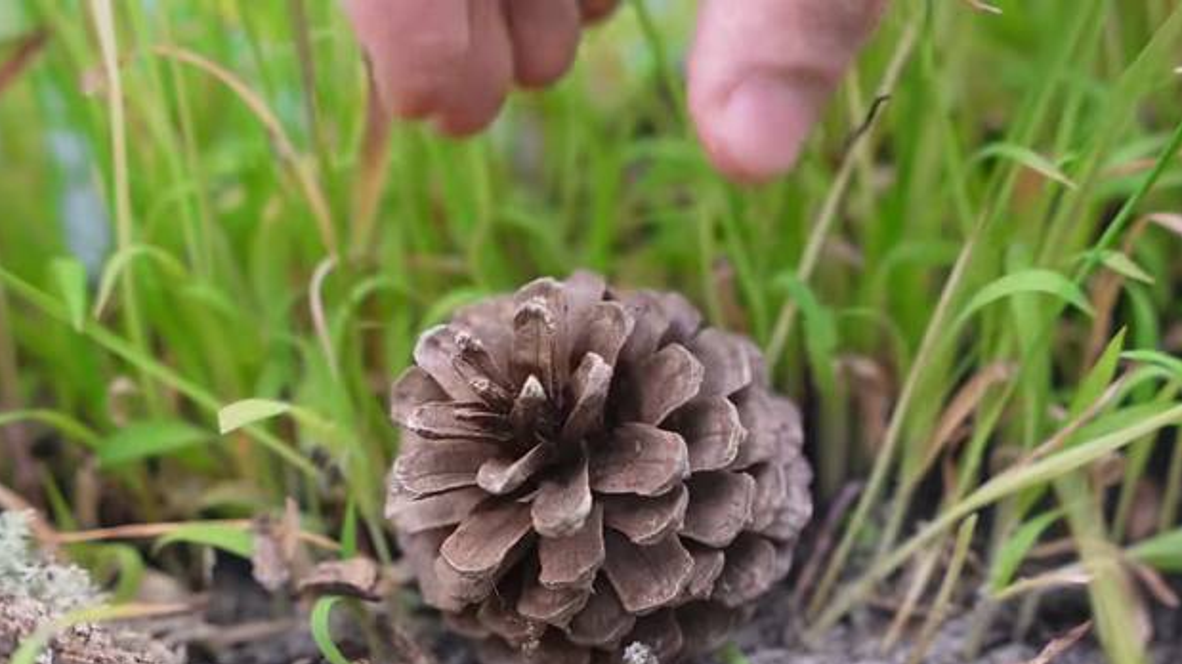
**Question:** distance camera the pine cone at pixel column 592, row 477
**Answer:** 0.252 meters

